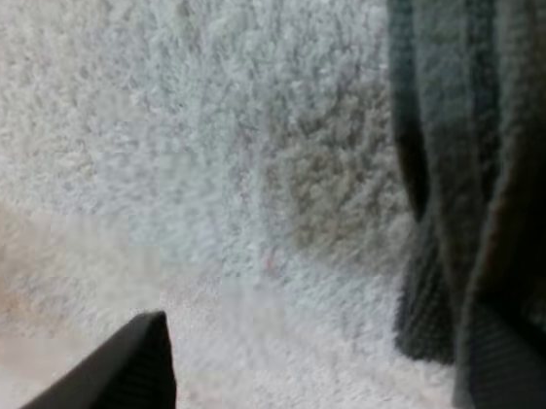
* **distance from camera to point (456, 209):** 13.4 centimeters
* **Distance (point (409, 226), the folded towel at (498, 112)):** 3.9 centimeters
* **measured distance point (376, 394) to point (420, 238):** 5.7 centimeters
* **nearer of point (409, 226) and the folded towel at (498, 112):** The folded towel at (498, 112)
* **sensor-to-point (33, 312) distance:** 26.9 centimeters
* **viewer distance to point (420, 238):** 14.3 centimeters
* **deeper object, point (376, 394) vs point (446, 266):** Point (376, 394)
